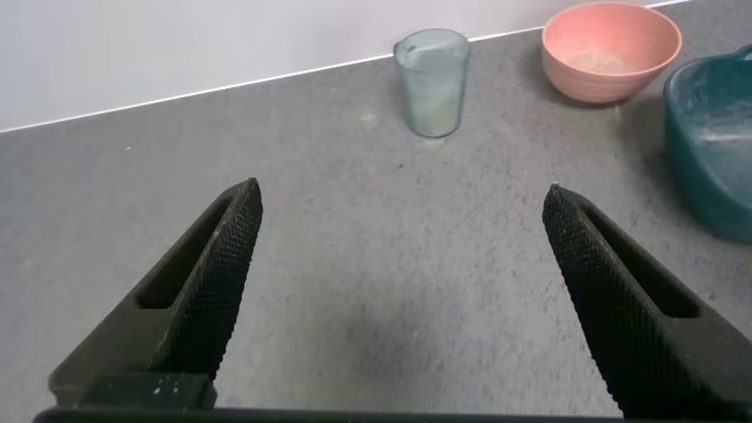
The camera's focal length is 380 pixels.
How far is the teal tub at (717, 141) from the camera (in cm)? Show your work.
Physical size ≈ 17.6 cm
Opposite edges: (707, 56), (707, 228)
Apparent size = 228 - 56 = 172 px
Depth = focal length · physical size / apparent size = 380 · 17.6 / 172 = 38.9 cm
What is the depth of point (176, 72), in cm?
62.5
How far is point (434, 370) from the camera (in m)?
0.341
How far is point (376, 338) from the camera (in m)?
0.366
